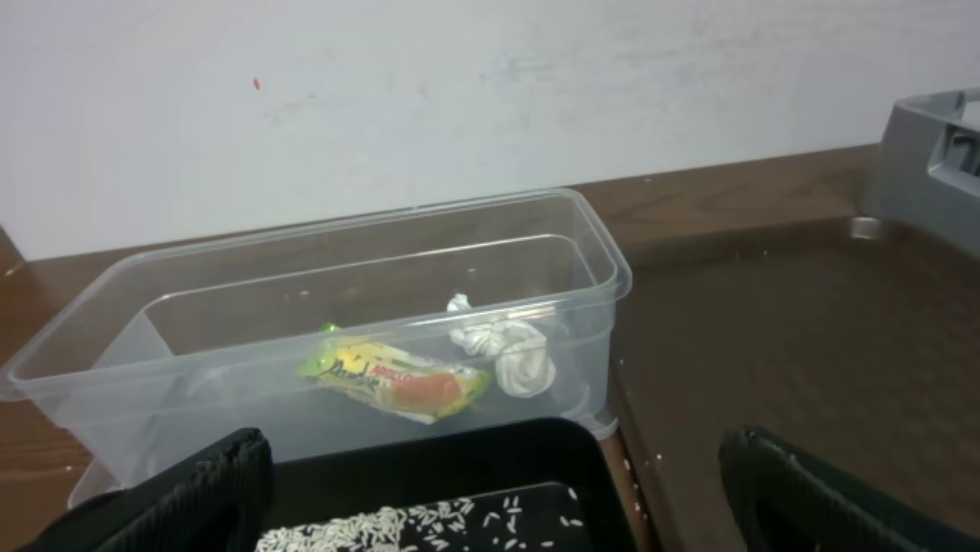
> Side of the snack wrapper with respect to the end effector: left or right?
From what I can see, left.
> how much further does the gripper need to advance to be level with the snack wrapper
5.5 inches ahead.
